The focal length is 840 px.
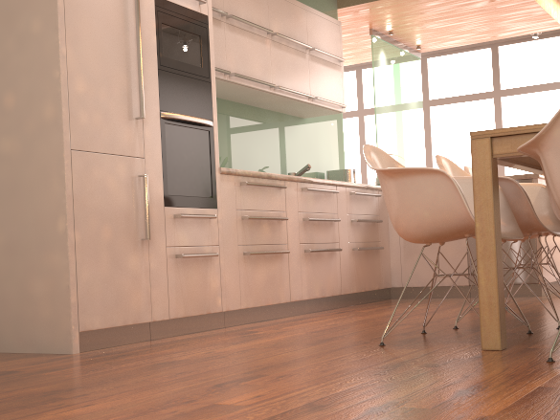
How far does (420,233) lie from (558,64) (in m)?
8.49

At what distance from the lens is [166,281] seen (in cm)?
427

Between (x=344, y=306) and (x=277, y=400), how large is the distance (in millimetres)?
3781

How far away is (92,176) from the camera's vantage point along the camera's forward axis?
3.87m

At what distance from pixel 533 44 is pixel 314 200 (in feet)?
22.1

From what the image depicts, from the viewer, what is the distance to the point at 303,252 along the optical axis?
5.51 m

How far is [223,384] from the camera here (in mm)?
2580

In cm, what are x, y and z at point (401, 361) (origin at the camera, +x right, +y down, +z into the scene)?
(42, 53, 291)

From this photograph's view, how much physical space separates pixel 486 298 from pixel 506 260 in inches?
128

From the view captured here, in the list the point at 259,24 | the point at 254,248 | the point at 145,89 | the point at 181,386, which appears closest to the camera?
the point at 181,386

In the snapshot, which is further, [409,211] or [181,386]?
[409,211]

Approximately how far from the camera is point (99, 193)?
3.90 meters

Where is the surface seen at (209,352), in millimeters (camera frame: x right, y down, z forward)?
(-294, 592, 3485)

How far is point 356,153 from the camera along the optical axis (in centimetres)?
1255

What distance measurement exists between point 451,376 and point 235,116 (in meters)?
3.99

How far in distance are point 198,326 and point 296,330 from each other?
0.55m

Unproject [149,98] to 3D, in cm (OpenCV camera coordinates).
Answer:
(-65, -56, 427)

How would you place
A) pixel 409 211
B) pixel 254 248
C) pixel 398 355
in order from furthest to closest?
pixel 254 248 → pixel 409 211 → pixel 398 355

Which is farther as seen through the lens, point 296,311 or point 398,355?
point 296,311

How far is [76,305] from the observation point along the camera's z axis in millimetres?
3720

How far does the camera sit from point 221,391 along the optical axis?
7.98 ft

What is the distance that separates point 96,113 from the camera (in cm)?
392

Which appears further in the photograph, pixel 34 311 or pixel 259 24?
pixel 259 24
